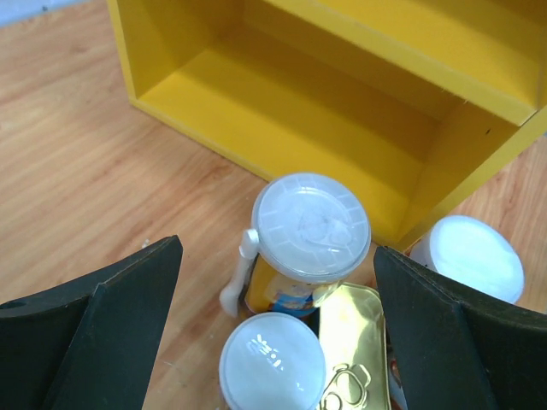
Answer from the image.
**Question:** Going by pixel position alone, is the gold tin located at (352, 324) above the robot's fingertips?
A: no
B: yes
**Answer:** A

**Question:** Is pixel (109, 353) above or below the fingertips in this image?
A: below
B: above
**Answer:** A

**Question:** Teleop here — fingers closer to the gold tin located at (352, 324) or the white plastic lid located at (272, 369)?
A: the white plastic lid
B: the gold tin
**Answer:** A

